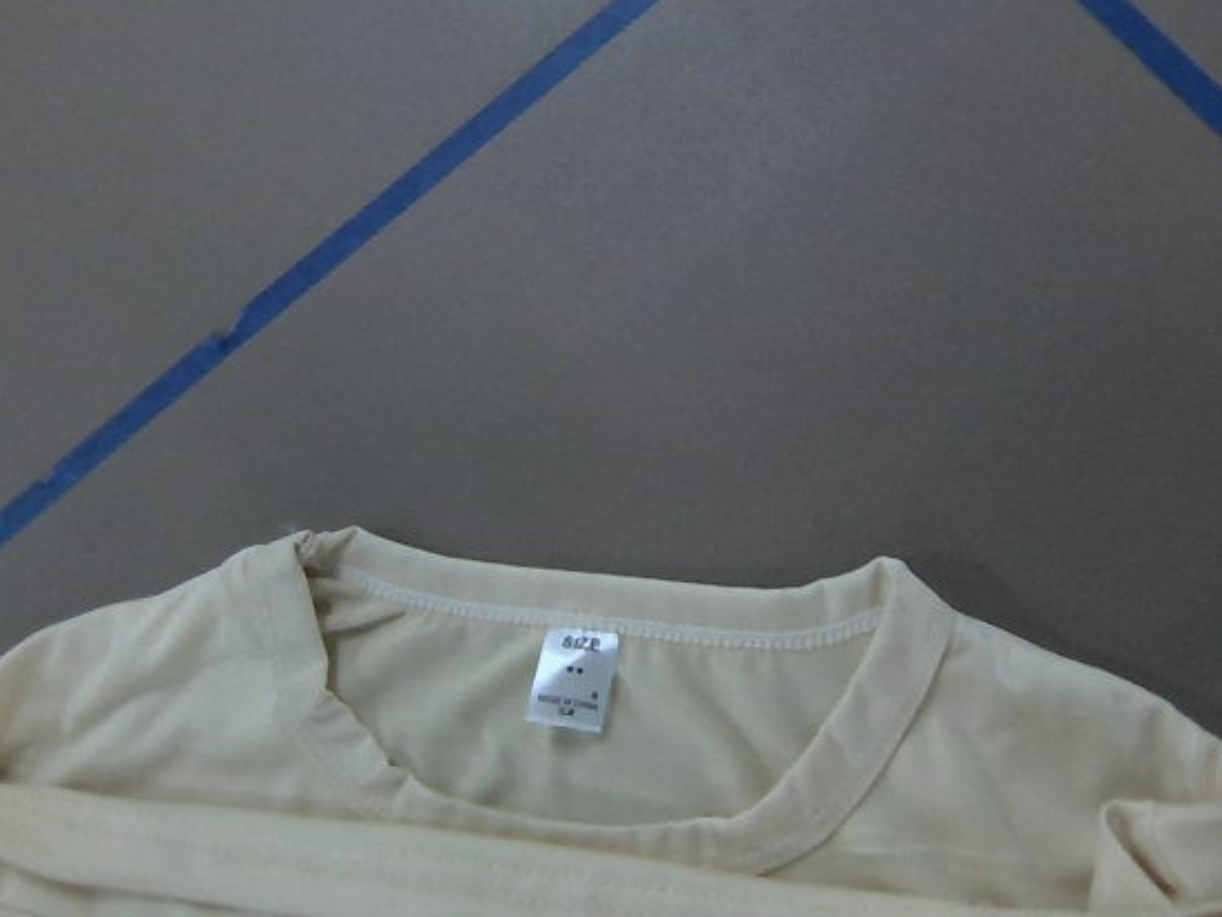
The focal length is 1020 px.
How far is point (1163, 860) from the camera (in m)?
0.229
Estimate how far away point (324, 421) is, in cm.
30.9
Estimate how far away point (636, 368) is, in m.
0.296
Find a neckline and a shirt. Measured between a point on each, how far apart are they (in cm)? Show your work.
Neckline: at (879, 596), depth ≈ 26.5 cm
Shirt: at (328, 727), depth ≈ 28.8 cm
Gap across the image ≈ 15.7 cm
Depth gap = 28.8 - 26.5 = 2.3 cm
Distance = √(gap across the image² + depth gap²) = √(15.7² + 2.3²) = 15.9 cm
